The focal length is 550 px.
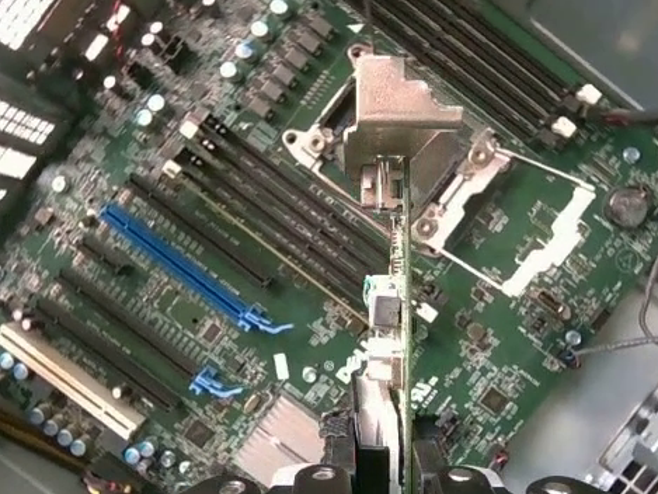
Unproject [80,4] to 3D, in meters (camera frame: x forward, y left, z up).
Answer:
(0.272, 0.119, 0.116)

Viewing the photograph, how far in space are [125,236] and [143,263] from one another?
0.017 m

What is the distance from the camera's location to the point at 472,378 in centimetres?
28.8

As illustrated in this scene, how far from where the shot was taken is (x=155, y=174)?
11.58 inches

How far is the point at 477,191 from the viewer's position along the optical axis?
276 mm

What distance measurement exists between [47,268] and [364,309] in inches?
6.65

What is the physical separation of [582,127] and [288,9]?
165 millimetres

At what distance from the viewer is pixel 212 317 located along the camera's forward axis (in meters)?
0.292

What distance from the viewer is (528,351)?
28.8cm

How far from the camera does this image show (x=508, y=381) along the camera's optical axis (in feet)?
0.944

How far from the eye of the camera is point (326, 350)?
290 millimetres

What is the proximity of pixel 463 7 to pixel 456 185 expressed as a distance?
0.092 m

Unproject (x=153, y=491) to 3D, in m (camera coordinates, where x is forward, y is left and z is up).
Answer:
(0.286, 0.092, -0.129)

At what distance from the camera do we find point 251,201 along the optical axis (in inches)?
11.27
